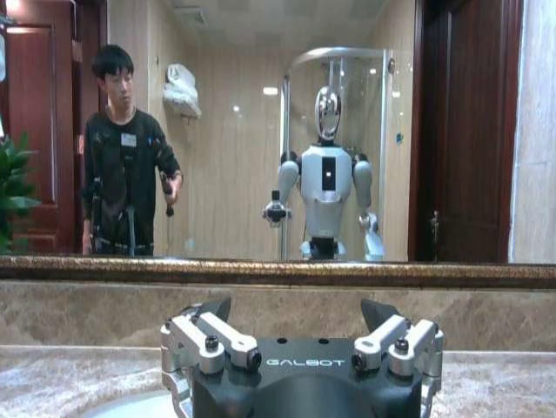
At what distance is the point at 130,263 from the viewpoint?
0.690m

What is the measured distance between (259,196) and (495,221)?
1.862m

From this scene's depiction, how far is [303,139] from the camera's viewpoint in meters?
2.632

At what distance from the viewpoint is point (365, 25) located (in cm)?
254.1

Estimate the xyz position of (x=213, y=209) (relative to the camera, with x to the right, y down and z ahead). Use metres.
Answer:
(-0.587, 0.005, 2.645)

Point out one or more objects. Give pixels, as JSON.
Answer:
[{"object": "sink", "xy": [130, 404]}]

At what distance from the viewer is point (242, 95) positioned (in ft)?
8.939

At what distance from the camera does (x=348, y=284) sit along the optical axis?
71.6 cm

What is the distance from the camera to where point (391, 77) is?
2.214 meters

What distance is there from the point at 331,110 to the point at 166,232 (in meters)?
1.346

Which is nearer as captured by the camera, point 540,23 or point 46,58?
point 540,23

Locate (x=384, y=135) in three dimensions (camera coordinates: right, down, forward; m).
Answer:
(0.854, -0.439, 2.247)

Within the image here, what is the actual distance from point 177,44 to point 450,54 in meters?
2.095

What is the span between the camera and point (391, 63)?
2.204 meters

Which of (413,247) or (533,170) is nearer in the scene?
(533,170)

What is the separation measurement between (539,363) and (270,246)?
82.53 inches

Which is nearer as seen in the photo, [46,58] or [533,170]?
[533,170]

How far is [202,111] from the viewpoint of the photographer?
2.714m
